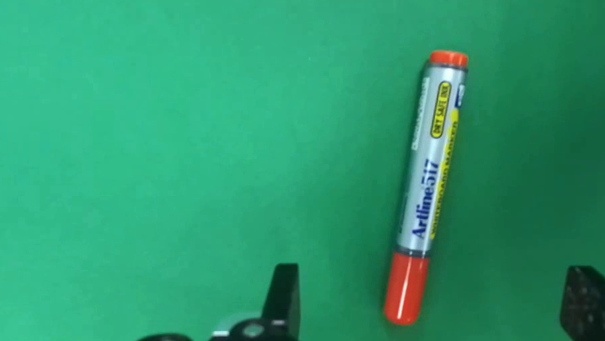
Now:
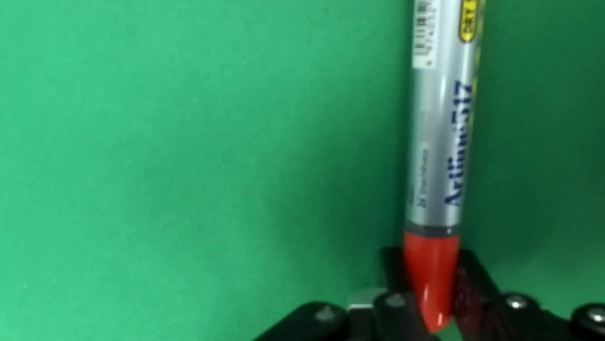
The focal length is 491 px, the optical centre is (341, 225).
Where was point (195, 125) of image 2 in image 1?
[289, 161]
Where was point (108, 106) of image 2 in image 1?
[236, 141]
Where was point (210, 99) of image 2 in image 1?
[301, 146]
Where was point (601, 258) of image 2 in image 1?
[541, 290]
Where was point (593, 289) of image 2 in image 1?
[534, 312]
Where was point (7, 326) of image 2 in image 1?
[121, 281]
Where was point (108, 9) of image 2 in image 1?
[252, 84]
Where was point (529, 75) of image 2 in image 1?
[502, 162]
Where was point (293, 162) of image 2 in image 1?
[346, 194]
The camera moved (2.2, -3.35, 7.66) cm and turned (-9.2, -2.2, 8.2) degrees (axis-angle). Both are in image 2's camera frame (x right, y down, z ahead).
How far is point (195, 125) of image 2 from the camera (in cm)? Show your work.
Match in image 1: (289, 161)
Lens distortion: small
With the camera's turn undone = (289, 161) rotated by (9.2, 2.2, -8.2) degrees = (292, 86)
Parallax in x = 292 - 195 = 97 px
Pixels from centre = 292 - 341 = -49 px
Depth = (focal length * move right - pixels from centre * move ahead) / parallax = (491 * 2.2 - (-49) * 7.66) / 97 = (1080.2 - (-375.34)) / 97 = 1455.54 / 97 = 15.0 cm
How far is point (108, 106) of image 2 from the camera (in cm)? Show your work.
Match in image 1: (236, 141)
Lens distortion: small
With the camera's turn undone = (236, 141) rotated by (9.2, 2.2, -8.2) degrees = (235, 73)
Parallax in x = 235 - 108 = 127 px
Pixels from centre = 235 - 341 = -106 px
Depth = (focal length * move right - pixels from centre * move ahead) / parallax = (491 * 2.2 - (-106) * 7.66) / 127 = (1080.2 - (-811.96)) / 127 = 1892.16 / 127 = 14.9 cm
